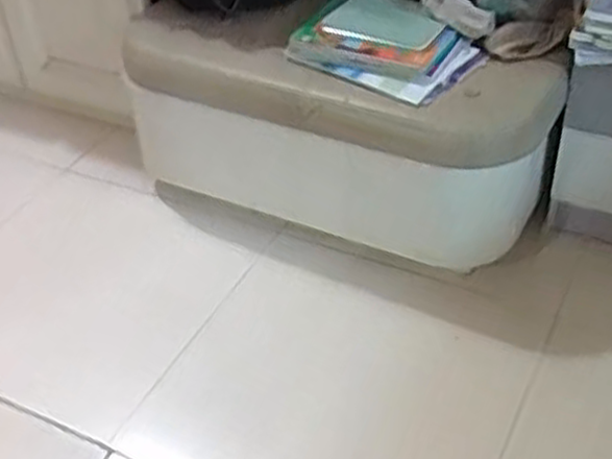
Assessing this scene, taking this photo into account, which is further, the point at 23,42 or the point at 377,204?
the point at 23,42

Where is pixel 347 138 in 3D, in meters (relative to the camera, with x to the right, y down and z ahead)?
(0.076, -0.167, 1.486)

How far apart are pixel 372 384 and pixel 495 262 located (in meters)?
0.338

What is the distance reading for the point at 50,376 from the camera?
1.925 m

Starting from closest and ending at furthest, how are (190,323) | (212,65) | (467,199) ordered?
1. (467,199)
2. (212,65)
3. (190,323)

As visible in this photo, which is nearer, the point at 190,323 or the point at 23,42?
the point at 190,323

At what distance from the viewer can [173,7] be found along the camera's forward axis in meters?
1.747

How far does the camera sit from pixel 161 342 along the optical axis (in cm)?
187.7

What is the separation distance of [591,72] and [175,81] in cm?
79.2

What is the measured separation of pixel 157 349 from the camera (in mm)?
1876

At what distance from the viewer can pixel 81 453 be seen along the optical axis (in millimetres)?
1370

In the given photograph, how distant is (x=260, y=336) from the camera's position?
5.735 feet

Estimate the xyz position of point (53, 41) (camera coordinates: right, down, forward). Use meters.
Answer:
(-0.622, -0.464, 1.994)

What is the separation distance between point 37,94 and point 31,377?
2.399 feet

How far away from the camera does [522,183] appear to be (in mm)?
1452

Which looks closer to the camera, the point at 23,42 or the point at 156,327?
the point at 156,327

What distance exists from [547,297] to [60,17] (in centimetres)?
128.8

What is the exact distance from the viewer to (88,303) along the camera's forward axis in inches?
76.26

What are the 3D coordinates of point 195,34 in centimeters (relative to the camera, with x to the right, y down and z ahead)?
(-22.9, -40.3, 168.1)

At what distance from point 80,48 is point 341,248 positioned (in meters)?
0.828

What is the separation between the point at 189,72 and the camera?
5.309ft

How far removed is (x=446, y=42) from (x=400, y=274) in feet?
1.503

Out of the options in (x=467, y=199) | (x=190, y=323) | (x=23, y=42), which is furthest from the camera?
(x=23, y=42)
